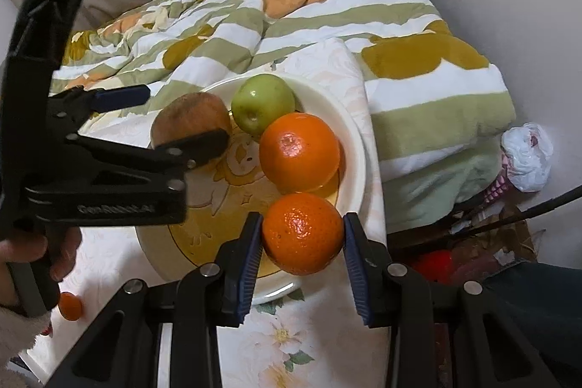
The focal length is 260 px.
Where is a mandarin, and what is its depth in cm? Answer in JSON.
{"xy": [302, 233], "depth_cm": 10.2}
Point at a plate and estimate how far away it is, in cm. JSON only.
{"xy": [353, 137], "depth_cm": 18.4}
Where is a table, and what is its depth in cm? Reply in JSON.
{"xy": [321, 332], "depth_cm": 15.3}
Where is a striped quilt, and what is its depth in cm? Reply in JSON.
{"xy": [300, 36], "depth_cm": 60.6}
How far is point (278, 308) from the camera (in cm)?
16.9
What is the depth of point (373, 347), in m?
0.135
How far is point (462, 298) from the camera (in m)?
0.058
